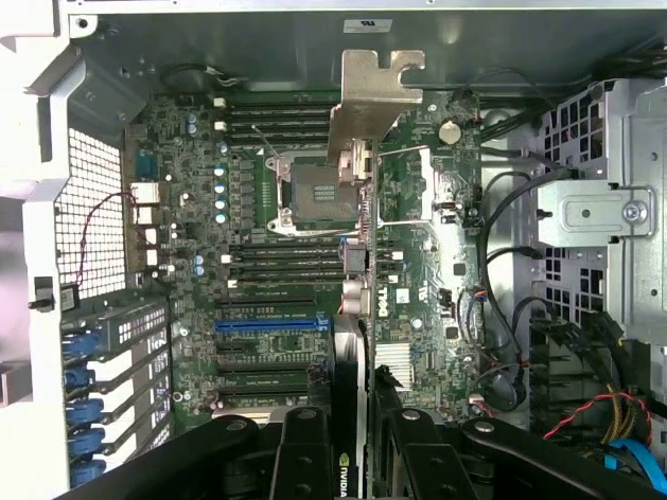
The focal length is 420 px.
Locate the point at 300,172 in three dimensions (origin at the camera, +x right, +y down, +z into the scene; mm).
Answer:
(-29, -69, 371)

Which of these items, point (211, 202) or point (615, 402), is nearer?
point (615, 402)

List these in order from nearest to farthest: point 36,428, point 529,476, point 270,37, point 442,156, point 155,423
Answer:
point 529,476 < point 36,428 < point 270,37 < point 155,423 < point 442,156

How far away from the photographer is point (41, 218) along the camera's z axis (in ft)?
0.724

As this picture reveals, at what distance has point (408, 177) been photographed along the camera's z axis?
0.375m

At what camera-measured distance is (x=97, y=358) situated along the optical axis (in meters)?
0.264

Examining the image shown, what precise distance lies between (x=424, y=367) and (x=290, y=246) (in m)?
0.165

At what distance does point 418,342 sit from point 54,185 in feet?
0.987

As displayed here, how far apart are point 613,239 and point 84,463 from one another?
392 mm

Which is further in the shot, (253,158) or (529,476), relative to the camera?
(253,158)

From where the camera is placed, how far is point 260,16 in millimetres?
231

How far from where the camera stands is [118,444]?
27.4cm

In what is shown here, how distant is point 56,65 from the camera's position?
22.6 cm

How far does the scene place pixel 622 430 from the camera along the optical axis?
0.300 m

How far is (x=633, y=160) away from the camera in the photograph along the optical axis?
0.987ft

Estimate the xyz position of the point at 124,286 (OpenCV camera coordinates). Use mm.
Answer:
(-168, 29, 333)

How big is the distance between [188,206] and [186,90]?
99 mm

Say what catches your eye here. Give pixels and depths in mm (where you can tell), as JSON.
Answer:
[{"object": "motherboard", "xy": [418, 315], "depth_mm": 378}, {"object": "gpu", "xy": [356, 293]}]
